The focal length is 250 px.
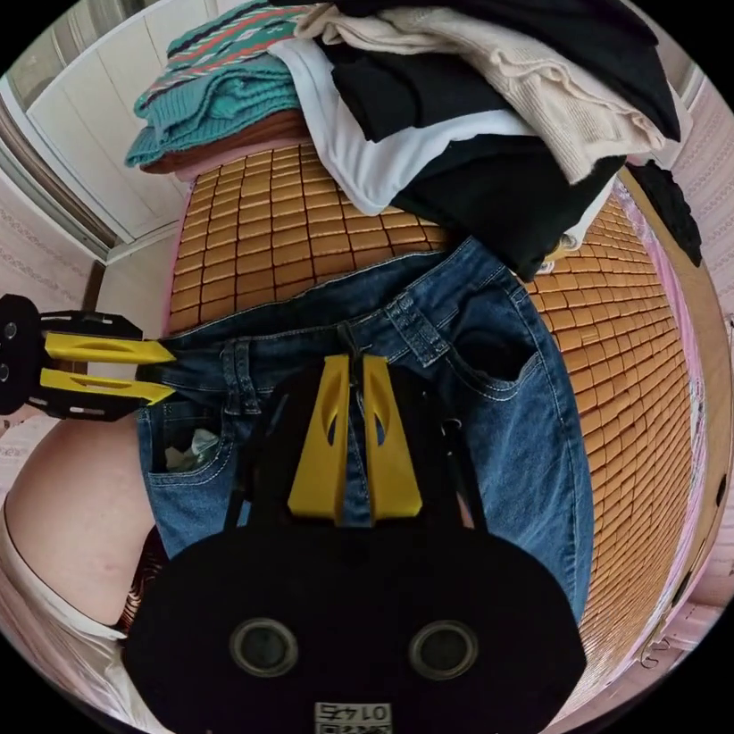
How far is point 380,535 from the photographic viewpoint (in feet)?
0.161

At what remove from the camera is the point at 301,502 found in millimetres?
61

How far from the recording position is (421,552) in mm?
45

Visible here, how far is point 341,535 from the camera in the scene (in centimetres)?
4.9

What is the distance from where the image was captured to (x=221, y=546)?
0.044m

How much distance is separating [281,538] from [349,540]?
0.050ft

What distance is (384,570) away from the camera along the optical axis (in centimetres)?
4.3

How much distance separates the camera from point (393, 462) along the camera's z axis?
72 millimetres

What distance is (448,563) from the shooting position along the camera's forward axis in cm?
4.3

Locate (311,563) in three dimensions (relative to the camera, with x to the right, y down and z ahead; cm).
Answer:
(-1.1, 4.2, 4.3)

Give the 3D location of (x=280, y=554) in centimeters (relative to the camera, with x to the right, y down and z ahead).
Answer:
(-1.8, 4.1, 4.4)

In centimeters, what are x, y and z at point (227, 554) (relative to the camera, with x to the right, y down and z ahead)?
(-3.1, 4.3, 4.2)

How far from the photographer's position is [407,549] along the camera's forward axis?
4.6 cm
